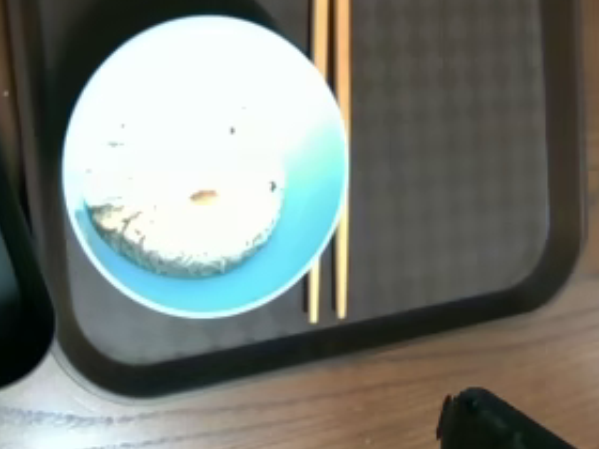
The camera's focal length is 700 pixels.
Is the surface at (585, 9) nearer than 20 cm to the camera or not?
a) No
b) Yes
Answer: a
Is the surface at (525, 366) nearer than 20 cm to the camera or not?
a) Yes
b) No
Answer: b
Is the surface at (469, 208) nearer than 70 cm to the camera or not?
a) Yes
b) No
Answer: a
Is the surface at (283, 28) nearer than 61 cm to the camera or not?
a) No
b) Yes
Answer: b
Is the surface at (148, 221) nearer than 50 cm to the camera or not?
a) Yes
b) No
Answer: a
